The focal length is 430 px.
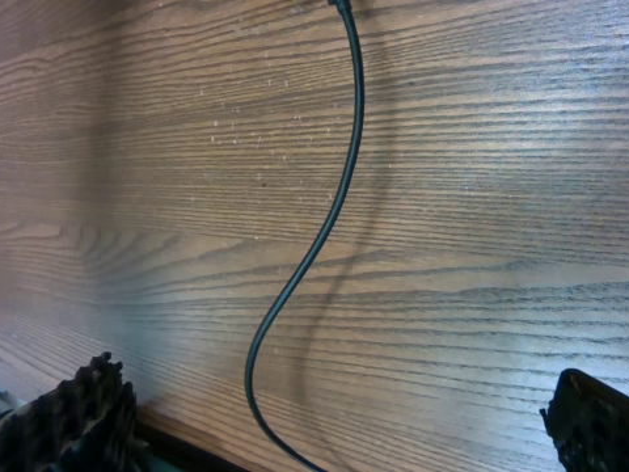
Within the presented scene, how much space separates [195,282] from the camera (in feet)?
1.123

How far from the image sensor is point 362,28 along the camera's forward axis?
0.212 meters

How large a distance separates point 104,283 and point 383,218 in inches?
12.39

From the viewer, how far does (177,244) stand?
1.128 ft

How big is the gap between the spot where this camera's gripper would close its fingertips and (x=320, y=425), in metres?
0.229

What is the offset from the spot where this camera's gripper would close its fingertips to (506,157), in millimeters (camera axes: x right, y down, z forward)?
(80, -70, 92)

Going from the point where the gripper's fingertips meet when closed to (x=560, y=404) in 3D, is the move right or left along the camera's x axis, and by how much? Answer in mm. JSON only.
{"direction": "right", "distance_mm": 43}

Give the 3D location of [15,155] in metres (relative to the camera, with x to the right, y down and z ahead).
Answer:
(-0.313, -0.085, 0.469)

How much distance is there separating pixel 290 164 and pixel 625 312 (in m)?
0.189

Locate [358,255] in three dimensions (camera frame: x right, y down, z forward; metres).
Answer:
(0.026, 0.011, 0.247)

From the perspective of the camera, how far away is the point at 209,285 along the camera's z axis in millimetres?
334

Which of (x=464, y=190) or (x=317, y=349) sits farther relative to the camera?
(x=317, y=349)

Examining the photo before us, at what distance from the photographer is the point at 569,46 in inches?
6.39

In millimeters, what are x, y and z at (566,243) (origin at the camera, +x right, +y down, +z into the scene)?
(113, 3, 180)

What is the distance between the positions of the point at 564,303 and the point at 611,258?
0.095ft

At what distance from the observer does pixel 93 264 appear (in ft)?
1.410

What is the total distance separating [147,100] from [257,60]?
0.111m

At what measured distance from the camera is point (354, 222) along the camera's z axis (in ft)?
0.798

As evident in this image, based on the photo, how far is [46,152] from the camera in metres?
0.429

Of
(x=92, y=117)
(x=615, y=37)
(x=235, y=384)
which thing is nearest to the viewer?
(x=615, y=37)

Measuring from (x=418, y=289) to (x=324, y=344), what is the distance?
0.082 m

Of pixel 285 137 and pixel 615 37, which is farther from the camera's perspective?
pixel 285 137

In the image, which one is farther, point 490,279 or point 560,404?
point 490,279

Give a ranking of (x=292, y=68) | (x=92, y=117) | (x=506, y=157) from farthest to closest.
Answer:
(x=92, y=117) → (x=292, y=68) → (x=506, y=157)

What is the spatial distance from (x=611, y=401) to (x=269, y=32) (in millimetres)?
241

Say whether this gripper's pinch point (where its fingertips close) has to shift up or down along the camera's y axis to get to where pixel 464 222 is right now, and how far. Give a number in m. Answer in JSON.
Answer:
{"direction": "up", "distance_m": 0.041}

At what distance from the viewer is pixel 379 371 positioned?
0.259 meters
